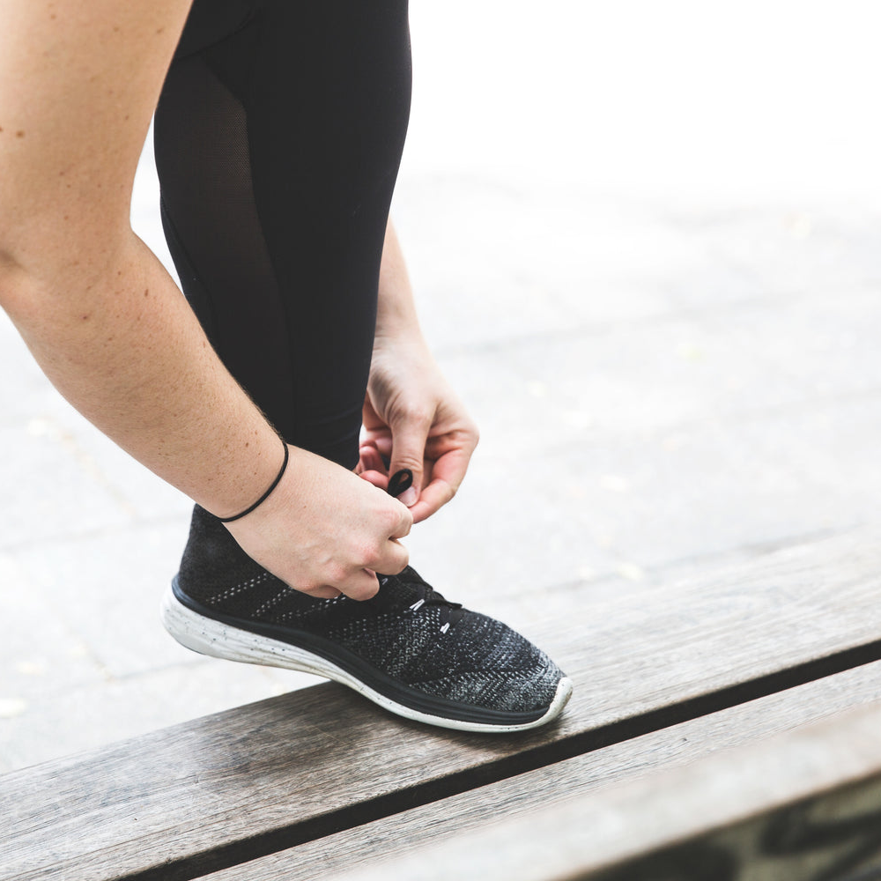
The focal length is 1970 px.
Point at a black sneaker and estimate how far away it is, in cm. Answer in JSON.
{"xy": [366, 638], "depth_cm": 122.2}
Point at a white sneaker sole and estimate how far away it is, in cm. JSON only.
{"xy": [310, 663], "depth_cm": 124.0}
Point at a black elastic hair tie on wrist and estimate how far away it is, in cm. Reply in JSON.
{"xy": [265, 492], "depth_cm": 107.5}
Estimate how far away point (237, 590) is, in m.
1.249
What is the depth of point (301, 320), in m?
1.139
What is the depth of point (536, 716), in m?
1.172
